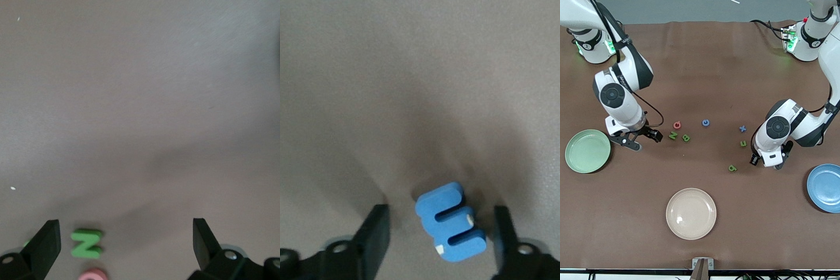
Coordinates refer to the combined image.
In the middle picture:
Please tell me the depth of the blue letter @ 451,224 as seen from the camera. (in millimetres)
About 148 millimetres
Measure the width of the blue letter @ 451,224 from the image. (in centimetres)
About 2.5 centimetres
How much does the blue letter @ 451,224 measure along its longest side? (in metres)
About 0.038 metres
